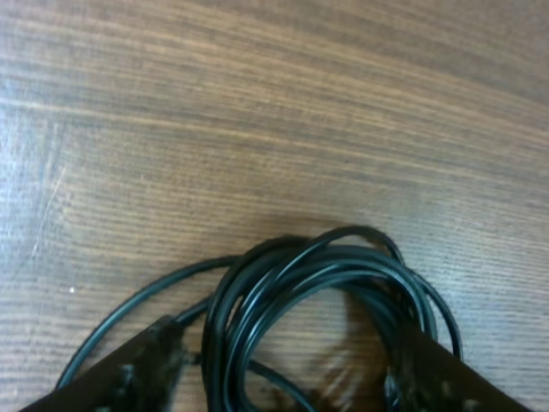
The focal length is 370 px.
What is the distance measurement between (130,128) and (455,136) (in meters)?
0.133

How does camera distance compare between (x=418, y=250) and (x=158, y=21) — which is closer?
(x=158, y=21)

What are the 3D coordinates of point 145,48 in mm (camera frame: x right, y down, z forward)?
(-44, -54, 129)

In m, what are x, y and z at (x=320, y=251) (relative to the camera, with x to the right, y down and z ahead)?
(0.015, 0.015, 0.123)

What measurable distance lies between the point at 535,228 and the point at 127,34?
192 mm

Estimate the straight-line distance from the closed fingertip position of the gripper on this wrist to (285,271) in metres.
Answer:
0.025

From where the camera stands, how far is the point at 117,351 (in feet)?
0.241

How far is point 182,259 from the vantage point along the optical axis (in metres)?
0.128

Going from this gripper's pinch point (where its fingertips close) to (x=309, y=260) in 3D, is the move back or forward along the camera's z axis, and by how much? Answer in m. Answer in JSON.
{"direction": "forward", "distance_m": 0.025}

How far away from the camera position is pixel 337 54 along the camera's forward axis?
147mm

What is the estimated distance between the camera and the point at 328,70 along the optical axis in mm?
146

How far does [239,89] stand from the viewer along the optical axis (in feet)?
0.447

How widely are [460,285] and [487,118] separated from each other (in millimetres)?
77

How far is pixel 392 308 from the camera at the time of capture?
0.134m

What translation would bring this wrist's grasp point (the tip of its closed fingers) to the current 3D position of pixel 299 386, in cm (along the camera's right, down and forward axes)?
(0.5, 3.3, 4.2)

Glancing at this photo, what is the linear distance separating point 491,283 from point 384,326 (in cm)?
6.2

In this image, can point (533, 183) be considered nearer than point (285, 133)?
No

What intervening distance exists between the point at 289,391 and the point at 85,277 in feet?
0.260

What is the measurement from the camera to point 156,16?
0.130 meters

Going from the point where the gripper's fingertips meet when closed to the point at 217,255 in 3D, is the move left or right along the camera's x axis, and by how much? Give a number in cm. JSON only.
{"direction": "left", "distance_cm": 2.3}

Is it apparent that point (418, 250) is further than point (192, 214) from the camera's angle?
Yes

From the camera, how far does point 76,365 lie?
0.117 meters

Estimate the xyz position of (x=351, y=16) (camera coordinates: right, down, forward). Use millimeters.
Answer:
(32, -77, 150)

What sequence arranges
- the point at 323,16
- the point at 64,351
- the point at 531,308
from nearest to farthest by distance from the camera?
the point at 64,351
the point at 323,16
the point at 531,308

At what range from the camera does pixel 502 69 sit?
169 millimetres

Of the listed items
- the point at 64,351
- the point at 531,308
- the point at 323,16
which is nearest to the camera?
the point at 64,351
